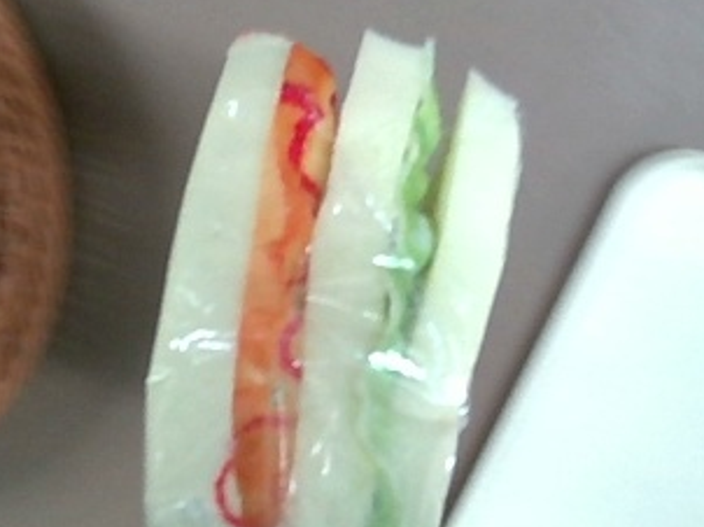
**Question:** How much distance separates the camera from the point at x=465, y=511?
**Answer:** Its depth is about 0.439 m.

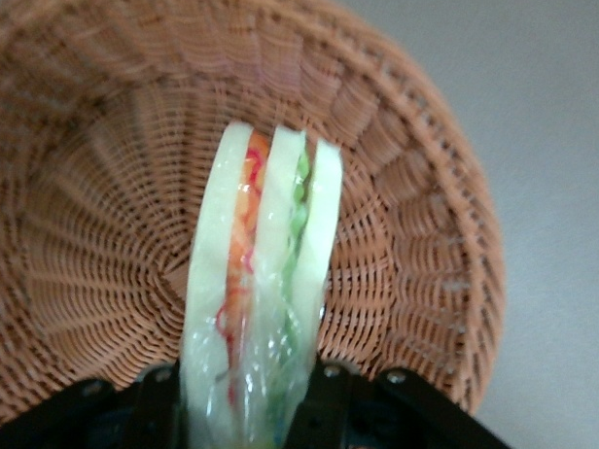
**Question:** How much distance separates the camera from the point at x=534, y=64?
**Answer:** Its depth is about 0.196 m.

